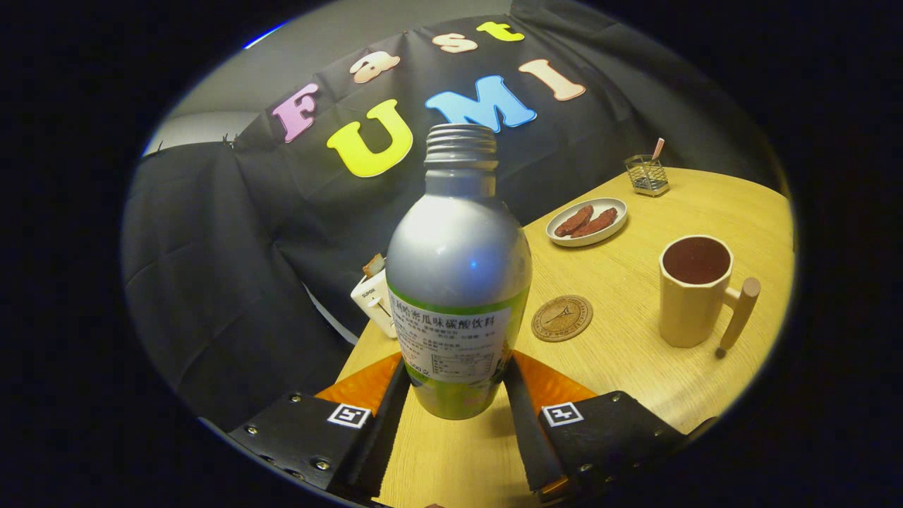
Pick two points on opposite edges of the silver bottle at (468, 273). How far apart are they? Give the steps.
True size ≈ 5.5 cm
Opposite edges: (386, 257), (529, 285)
Apparent size = √((529 - 386)² + (285 - 257)²) = 146 px
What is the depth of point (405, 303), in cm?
8.3
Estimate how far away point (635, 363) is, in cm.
17.0
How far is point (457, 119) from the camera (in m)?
0.661
